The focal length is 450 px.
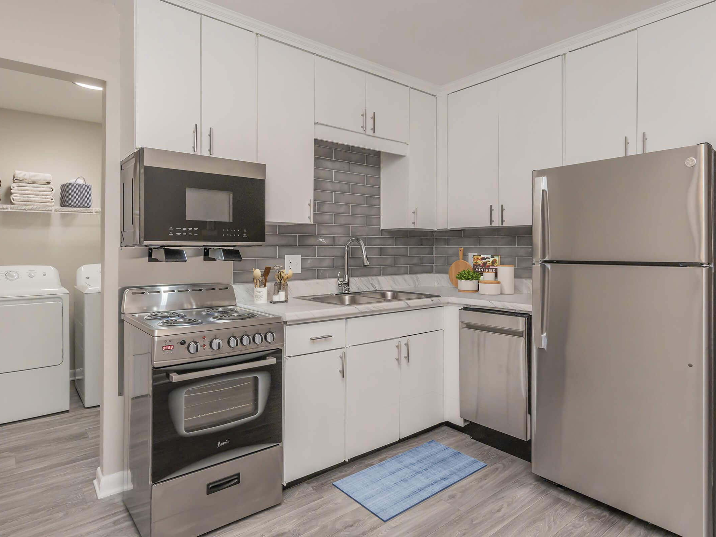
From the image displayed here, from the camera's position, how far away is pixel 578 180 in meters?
2.06

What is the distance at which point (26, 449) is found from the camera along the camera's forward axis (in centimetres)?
278

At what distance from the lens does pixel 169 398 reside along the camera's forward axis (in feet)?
5.73

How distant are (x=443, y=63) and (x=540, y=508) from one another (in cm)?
268

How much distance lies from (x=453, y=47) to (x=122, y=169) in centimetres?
205

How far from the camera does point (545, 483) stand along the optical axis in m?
2.33

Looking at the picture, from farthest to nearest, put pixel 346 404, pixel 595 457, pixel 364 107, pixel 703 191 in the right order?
pixel 364 107 > pixel 346 404 > pixel 595 457 > pixel 703 191

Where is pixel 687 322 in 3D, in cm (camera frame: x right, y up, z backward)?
(130, -21, -176)

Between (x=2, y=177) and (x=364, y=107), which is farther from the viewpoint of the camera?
(x=2, y=177)

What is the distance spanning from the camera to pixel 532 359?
238 cm

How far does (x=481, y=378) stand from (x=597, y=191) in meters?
1.29

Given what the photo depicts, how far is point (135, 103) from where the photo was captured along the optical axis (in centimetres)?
206

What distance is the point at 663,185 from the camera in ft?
5.96

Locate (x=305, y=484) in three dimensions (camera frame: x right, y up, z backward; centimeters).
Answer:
(-27, -112, -231)

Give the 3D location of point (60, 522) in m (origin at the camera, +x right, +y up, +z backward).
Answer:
(-1.33, -1.14, -1.99)

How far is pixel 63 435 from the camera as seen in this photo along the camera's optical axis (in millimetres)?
3007

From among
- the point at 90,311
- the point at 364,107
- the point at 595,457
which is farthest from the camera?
the point at 90,311

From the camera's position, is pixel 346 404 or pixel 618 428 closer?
pixel 618 428

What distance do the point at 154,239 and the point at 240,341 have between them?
1.94 feet

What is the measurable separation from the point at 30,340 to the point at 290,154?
2.52 m

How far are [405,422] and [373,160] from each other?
1912 millimetres

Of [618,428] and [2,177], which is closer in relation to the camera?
[618,428]

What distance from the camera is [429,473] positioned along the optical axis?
2.42 m
